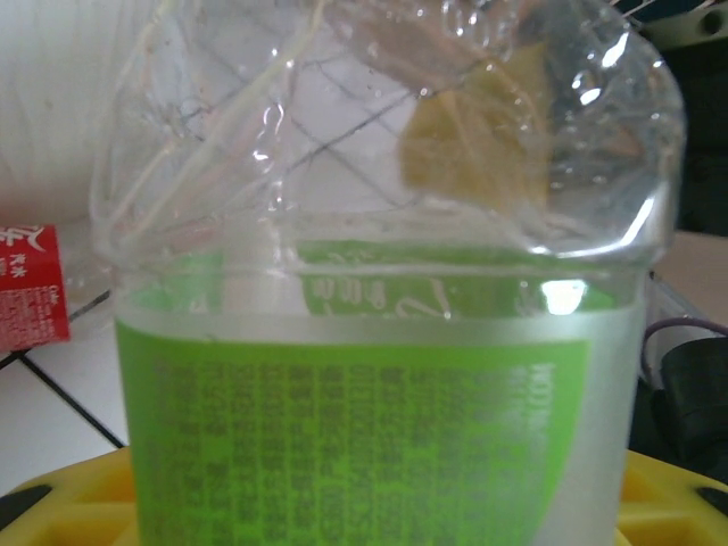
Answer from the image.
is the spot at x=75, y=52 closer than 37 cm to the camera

yes

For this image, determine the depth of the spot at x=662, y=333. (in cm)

approx. 42.3 cm

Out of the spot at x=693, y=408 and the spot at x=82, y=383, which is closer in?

the spot at x=82, y=383

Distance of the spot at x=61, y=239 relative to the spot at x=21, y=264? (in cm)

approx. 8.2 cm

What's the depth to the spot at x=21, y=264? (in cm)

approx. 20.5 cm

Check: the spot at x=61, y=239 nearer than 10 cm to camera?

no

